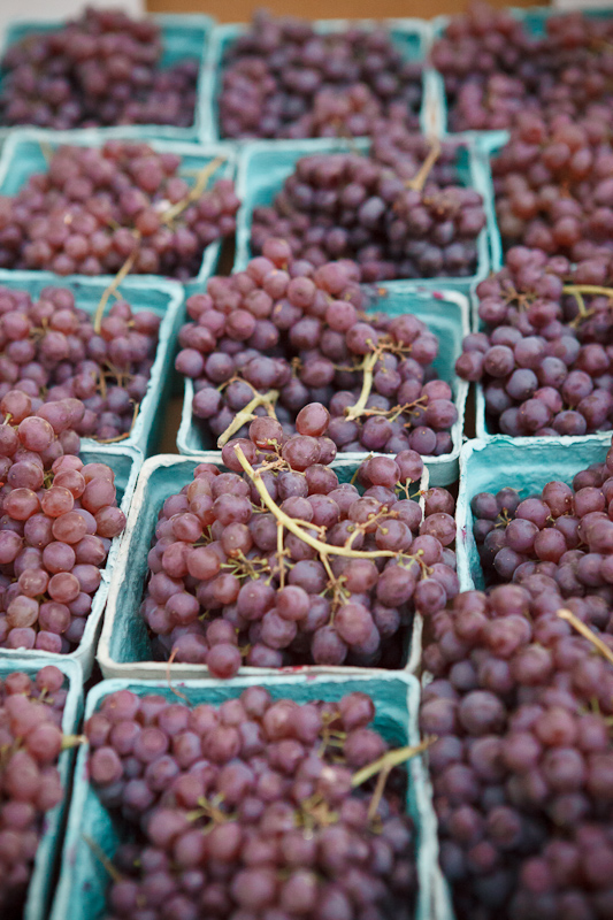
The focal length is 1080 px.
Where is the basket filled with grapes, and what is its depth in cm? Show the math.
Pixel: (277, 562)
Edges: (112, 590), (453, 531)
Size in pixels = sqrt((453 - 112)^2 + (590 - 531)^2) = 346 px
Real size ≈ 15.1 cm
Depth = focal length * real size / size in pixels = 1080 * 15.1 / 346 = 47.1 cm
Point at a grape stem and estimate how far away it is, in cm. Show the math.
Pixel: (296, 527)
Edges: (235, 452), (388, 558)
Size in pixels = sqrt((388 - 235)^2 + (558 - 452)^2) = 186 px
Real size ≈ 7.9 cm
Depth = focal length * real size / size in pixels = 1080 * 7.9 / 186 = 45.9 cm
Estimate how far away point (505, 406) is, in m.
0.568
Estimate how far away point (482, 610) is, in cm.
44.2
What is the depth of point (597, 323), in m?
0.576
